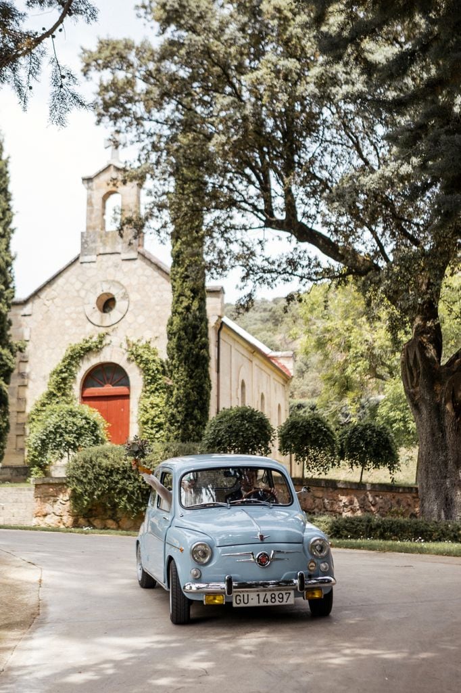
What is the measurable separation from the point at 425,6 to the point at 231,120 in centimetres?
962

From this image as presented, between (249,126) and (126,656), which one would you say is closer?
(126,656)

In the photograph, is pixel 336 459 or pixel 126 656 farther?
pixel 336 459

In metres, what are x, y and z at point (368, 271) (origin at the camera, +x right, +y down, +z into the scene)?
(3.08, -1.68, 15.82)

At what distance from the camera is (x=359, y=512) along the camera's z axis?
61.7 ft

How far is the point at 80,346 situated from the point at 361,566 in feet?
57.1

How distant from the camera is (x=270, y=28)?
15.4 metres

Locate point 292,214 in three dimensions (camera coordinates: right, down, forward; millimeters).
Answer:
(1444, -3085, 16562)

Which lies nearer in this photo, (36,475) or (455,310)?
(36,475)

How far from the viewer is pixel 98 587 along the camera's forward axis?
881 cm

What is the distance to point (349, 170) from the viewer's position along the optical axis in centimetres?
1573

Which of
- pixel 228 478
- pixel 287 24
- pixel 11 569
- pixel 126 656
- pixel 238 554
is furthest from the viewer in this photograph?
pixel 287 24

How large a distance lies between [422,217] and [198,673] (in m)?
10.3

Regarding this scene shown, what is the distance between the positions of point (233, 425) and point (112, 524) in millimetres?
4002

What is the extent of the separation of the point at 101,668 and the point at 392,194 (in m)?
11.4

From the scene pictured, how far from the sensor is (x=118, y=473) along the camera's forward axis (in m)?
17.8

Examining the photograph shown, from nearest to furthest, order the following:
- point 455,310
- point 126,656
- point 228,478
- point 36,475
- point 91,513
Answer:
point 126,656 → point 228,478 → point 91,513 → point 36,475 → point 455,310

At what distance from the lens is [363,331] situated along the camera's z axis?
32094 mm

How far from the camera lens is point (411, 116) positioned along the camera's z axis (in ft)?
25.5

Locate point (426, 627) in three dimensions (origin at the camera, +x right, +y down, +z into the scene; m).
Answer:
(1.76, 2.52, 6.36)

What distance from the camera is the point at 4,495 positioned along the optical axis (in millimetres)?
19656

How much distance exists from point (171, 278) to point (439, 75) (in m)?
17.9

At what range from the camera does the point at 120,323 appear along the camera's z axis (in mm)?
25828
